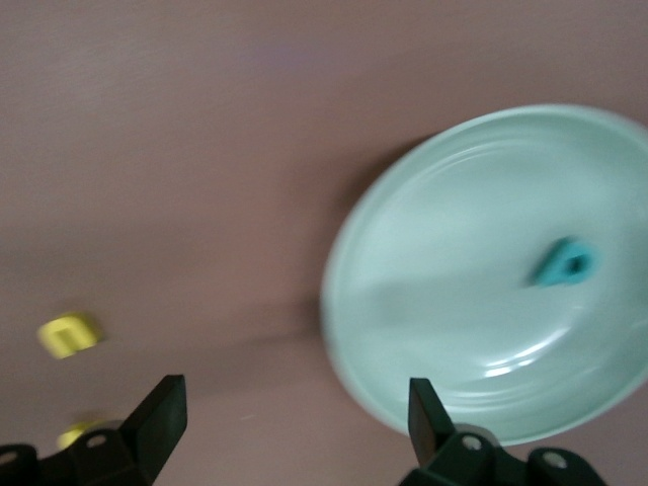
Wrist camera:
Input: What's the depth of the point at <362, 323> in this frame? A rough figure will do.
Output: Depth: 9 inches.
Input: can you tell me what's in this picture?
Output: a pale green plate with a small blue piece on it sits on a brownish surface, with two small yellow pieces off to the left and black gripper fingers at the bottom.
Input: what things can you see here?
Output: a plate, a small blue piece, two yellow pieces, gripper fingers
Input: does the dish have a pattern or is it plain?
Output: it's plain and glossy, with a few shiny reflections.
